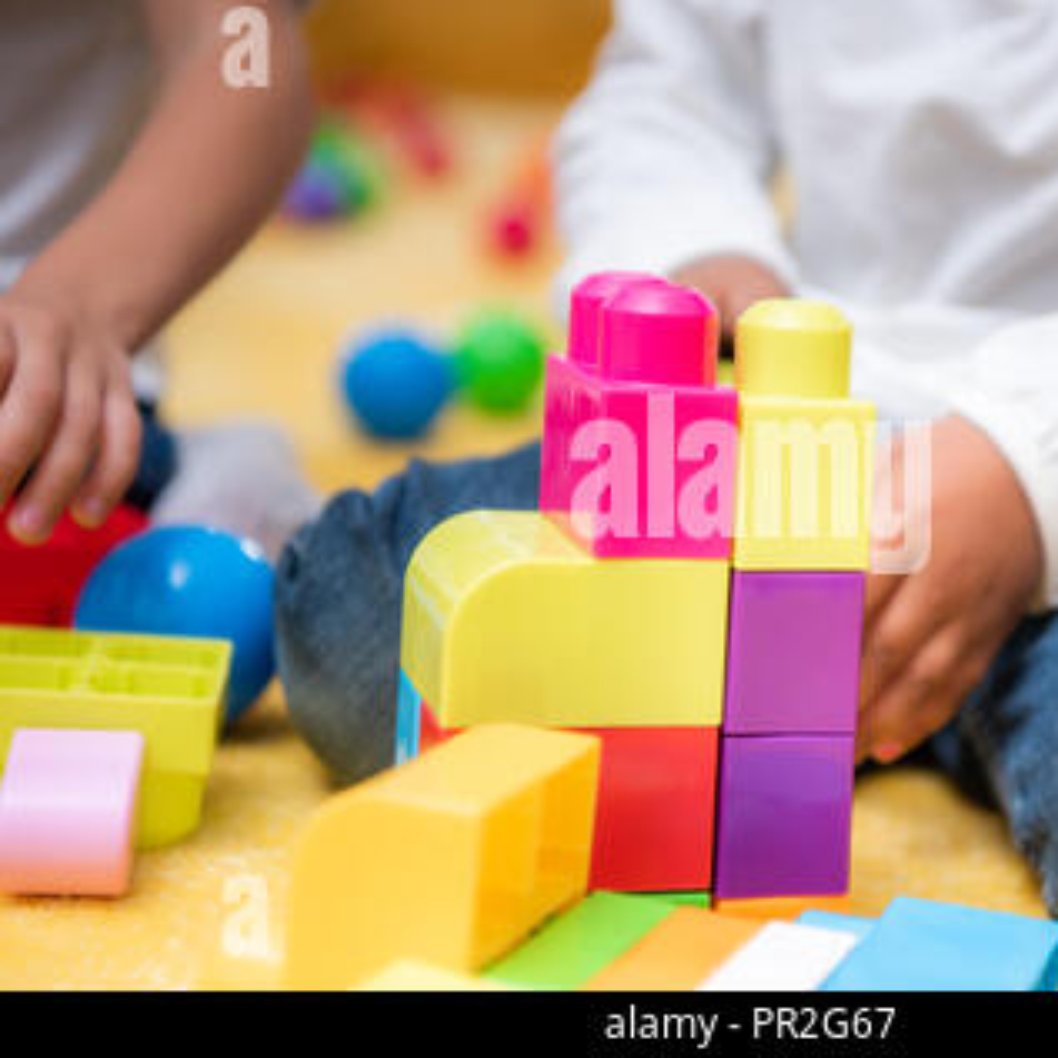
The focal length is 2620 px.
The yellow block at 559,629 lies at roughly 72.7cm from the camera.
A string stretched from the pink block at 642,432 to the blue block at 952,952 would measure 16.7cm.
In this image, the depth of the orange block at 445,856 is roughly 64.6cm.
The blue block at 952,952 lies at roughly 66.8cm from the camera.
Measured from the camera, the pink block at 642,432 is 72.2cm away.
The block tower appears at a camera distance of 73.5cm.
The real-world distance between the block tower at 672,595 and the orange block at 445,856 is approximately 12.0cm.
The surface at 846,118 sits 104.4cm from the camera.
